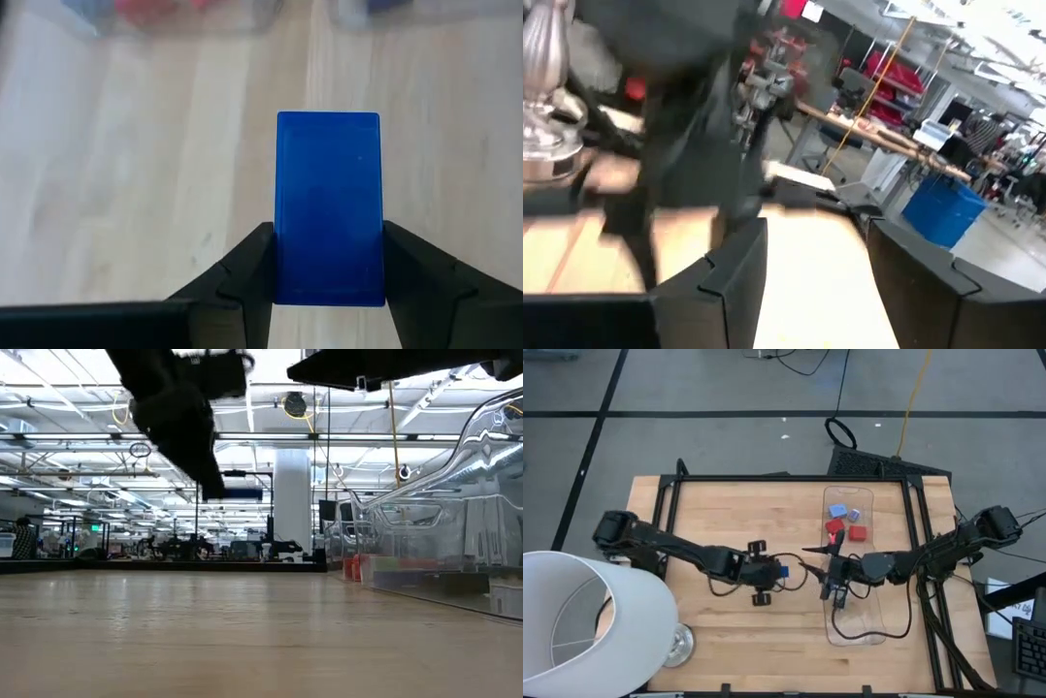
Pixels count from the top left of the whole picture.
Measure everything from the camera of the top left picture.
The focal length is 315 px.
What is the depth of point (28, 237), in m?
0.269
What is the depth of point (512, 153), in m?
0.182
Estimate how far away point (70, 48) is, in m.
0.298
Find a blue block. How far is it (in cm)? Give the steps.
Position in the image: (329, 209)
Endpoints: (328, 112), (330, 306)
Apparent size = sqrt((330 - 328)^2 + (306 - 112)^2) = 194 px
True size ≈ 6.3 cm
Distance = focal length * true size / apparent size = 315 * 6.3 / 194 = 10.2 cm
